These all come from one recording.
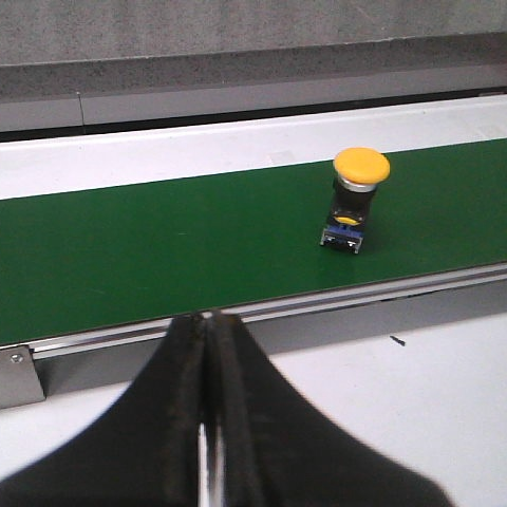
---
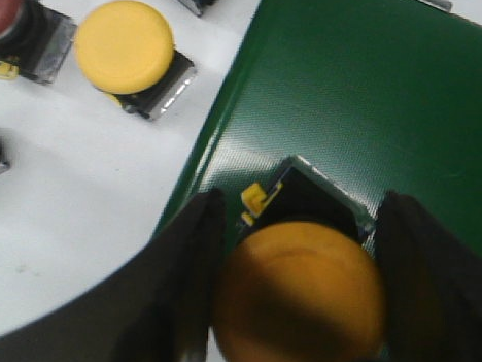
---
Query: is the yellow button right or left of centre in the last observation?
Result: Left
